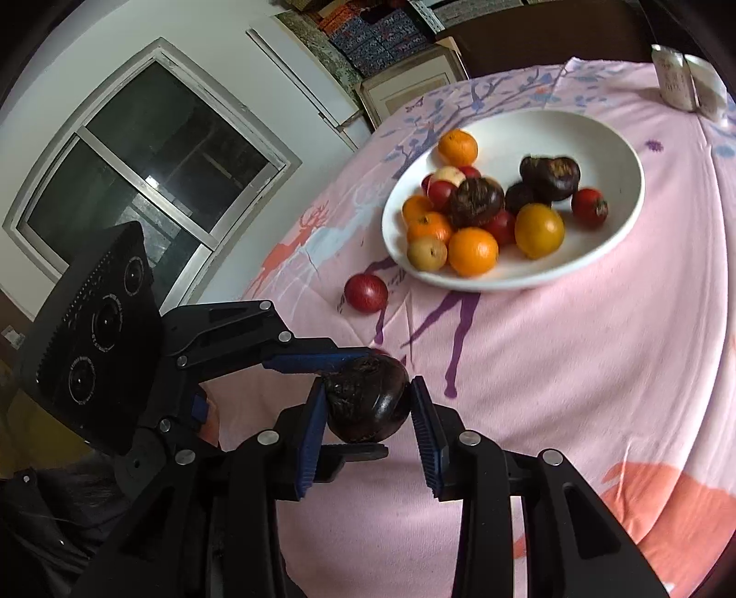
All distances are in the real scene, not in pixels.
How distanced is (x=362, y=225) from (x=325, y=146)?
124.0 centimetres

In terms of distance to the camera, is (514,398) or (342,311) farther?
(342,311)

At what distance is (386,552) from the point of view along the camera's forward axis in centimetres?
12.9

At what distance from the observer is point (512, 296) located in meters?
0.184

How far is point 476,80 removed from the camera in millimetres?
440

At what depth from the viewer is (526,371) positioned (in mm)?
152

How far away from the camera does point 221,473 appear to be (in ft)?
0.216

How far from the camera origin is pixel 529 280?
14.4cm

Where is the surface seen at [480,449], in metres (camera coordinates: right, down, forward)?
(0.032, 0.040, 0.072)

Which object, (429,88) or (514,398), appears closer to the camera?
(514,398)

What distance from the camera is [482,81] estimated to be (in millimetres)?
417

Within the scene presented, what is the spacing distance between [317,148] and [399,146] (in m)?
1.062

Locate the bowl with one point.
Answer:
(635, 184)

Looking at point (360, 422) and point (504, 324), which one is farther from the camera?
point (504, 324)

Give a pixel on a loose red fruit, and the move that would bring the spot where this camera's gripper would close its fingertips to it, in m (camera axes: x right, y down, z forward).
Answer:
(366, 293), offset (-0.004, -0.054, 0.117)

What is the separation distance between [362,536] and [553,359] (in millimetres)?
165

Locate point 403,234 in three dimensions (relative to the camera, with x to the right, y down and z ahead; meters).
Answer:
(0.032, -0.077, 0.267)

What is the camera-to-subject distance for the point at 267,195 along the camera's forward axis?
1249 millimetres

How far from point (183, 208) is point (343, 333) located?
50.73 inches
